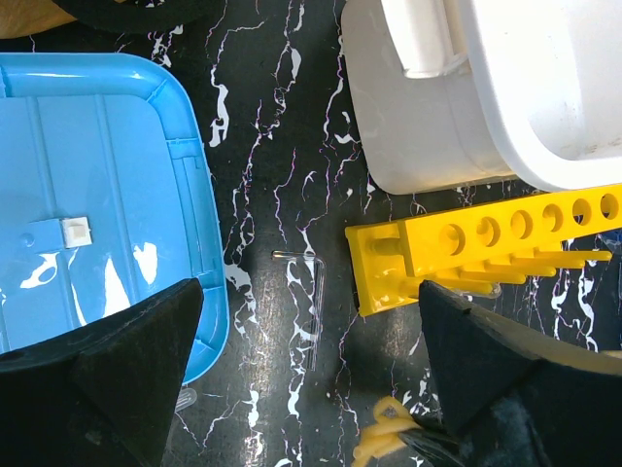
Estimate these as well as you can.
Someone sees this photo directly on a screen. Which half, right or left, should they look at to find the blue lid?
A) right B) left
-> B) left
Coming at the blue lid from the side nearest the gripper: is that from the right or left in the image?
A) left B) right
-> B) right
